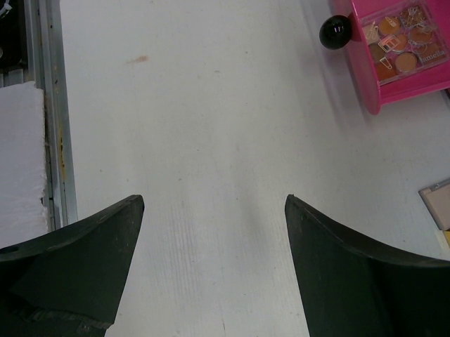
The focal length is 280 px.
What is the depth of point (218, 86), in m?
0.34
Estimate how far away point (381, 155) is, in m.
0.31
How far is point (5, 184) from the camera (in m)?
0.35
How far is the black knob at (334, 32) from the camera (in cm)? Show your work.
Real size ≈ 2.8 cm
Endpoints: (320, 32), (351, 32)
Size in the image = 351 − 320 = 31 px
Distance from the camera = focal length × real size / size in the image = 280 × 2.8 / 31 = 25.3 cm
